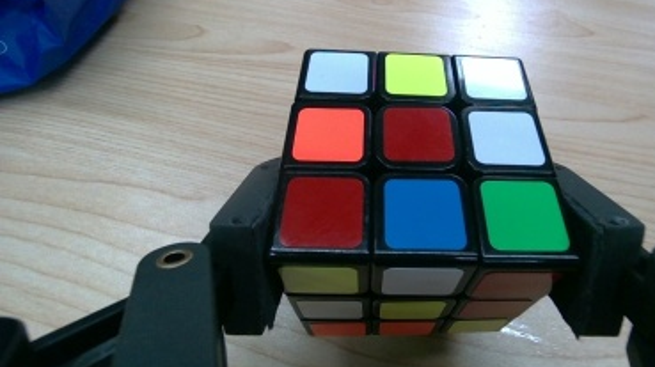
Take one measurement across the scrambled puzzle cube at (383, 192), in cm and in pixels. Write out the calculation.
Actual size ≈ 5.3 cm
Endpoints: (279, 192), (560, 192)
Apparent size = 560 - 279 = 281 px
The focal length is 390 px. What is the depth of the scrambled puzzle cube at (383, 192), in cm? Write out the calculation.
Depth = focal length × actual size / apparent size = 390 × 5.3 / 281 = 7.4 cm
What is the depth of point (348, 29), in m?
0.218
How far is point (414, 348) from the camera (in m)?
0.127
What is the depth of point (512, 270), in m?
0.067
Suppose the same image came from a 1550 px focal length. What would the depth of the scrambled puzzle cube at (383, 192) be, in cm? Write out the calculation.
Depth = focal length × actual size / apparent size = 1550 × 5.3 / 281 = 29.2 cm
